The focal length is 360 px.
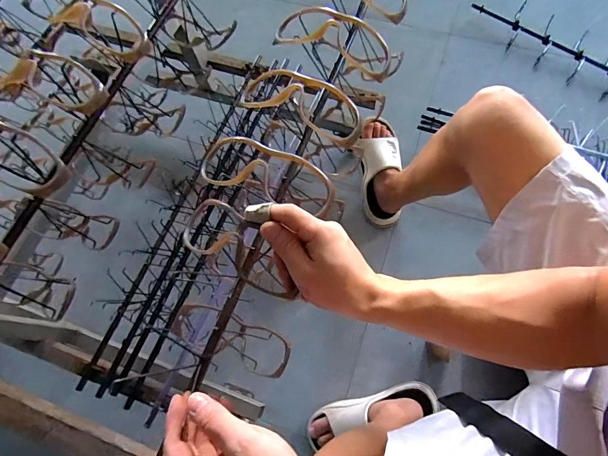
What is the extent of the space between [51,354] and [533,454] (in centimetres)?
71.1

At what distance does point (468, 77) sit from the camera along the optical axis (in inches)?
38.39

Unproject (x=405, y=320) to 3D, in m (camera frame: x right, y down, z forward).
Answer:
(0.090, 0.081, 0.314)

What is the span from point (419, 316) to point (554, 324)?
0.110m

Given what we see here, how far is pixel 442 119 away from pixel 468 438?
2.294ft

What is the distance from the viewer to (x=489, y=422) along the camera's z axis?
40.7cm

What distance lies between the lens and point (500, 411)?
1.398 feet

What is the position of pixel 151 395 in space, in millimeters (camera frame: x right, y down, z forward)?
(-247, 274, 609)

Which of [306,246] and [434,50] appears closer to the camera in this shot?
[306,246]

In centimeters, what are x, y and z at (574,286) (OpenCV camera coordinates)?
(22.9, 4.9, 29.4)

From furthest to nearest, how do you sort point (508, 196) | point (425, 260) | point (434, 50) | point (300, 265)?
point (434, 50) → point (425, 260) → point (508, 196) → point (300, 265)

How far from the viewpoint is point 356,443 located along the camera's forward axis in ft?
1.613

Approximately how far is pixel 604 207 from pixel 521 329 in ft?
0.669

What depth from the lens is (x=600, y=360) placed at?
11.90 inches

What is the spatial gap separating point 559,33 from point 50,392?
142.7 centimetres

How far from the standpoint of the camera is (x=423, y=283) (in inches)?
13.08

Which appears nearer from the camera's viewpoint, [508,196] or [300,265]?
[300,265]

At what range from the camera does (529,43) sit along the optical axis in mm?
969

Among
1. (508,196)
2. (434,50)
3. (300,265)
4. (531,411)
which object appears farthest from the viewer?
(434,50)

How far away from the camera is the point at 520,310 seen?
11.84 inches

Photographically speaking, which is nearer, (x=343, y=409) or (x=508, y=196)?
(x=508, y=196)

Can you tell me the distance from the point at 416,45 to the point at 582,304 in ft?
2.972

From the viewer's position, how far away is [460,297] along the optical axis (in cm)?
31.5
